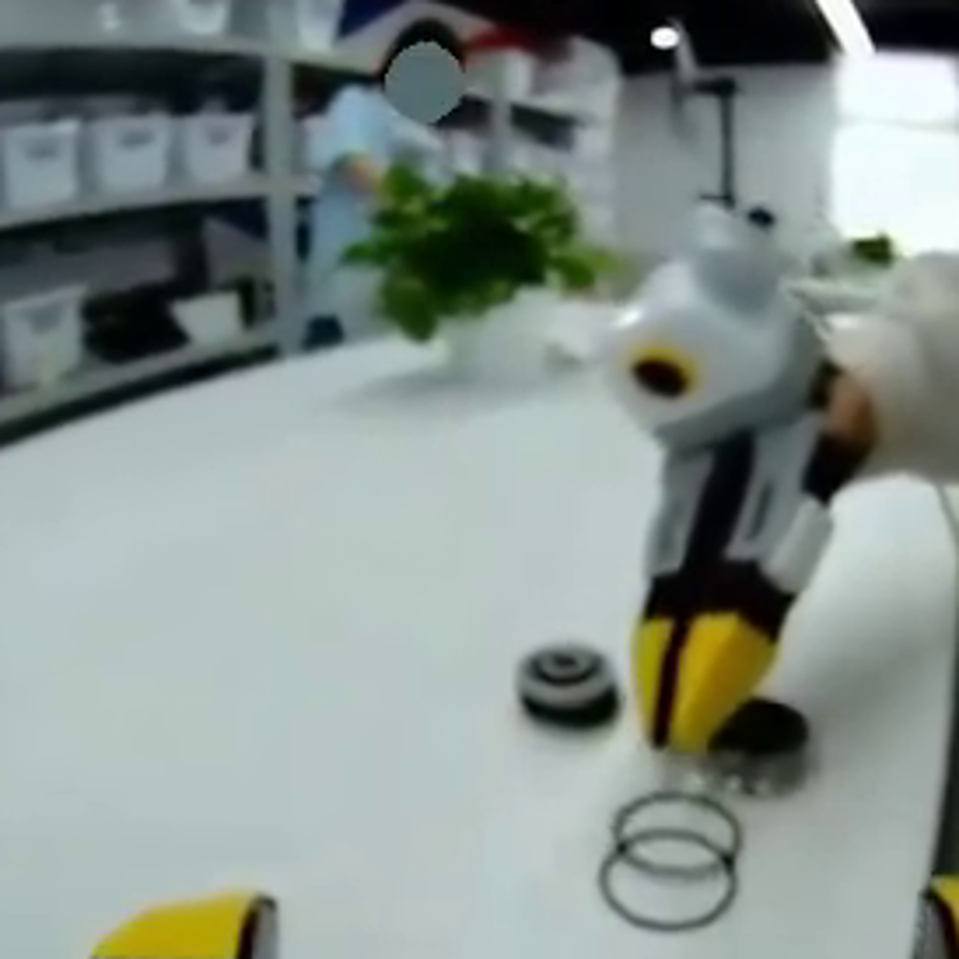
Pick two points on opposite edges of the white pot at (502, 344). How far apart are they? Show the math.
Real size ≈ 14.1 cm
Edges: (442, 337), (547, 337)
Size in pixels = 547 - 442 = 105 px
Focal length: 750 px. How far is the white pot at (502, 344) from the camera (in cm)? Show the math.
Distance from the camera = focal length · real size / size in pixels = 750 · 14.1 / 105 = 100.7 cm
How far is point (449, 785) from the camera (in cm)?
26.5
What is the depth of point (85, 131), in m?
1.614
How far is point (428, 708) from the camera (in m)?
0.309
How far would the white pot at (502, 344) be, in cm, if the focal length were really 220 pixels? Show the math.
Distance from the camera = focal length · real size / size in pixels = 220 · 14.1 / 105 = 29.5 cm
